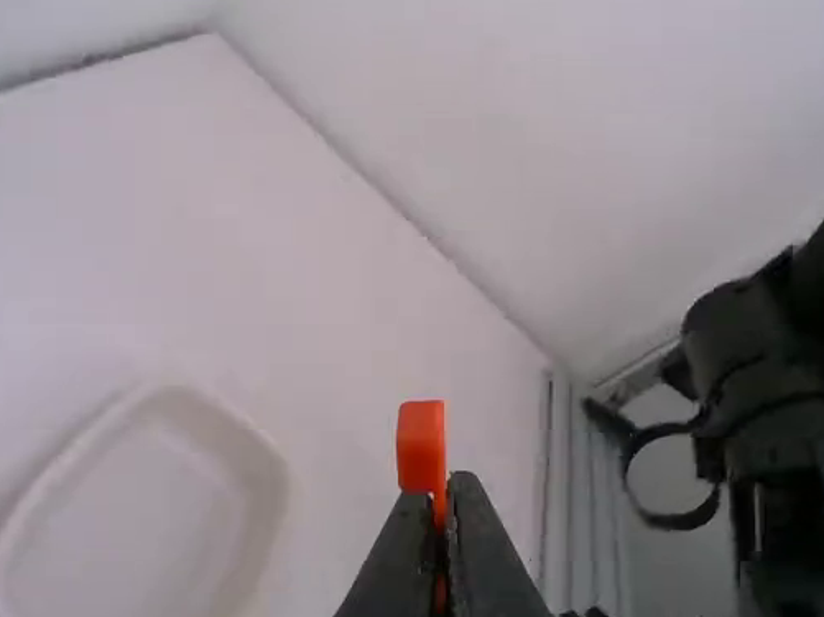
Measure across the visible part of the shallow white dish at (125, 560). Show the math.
Physical span ≈ 17.3 cm
Opposite edges: (5, 525), (278, 525)
Span in pixels = 278 - 5 = 273 px
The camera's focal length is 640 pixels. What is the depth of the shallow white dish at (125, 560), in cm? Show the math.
Depth = focal length · physical span / span in pixels = 640 · 17.3 / 273 = 40.6 cm
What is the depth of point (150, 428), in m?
0.44
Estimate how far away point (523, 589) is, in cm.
6.2
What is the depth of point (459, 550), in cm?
7.0
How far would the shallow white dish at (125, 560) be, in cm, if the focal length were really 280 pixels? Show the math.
Depth = focal length · physical span / span in pixels = 280 · 17.3 / 273 = 17.7 cm
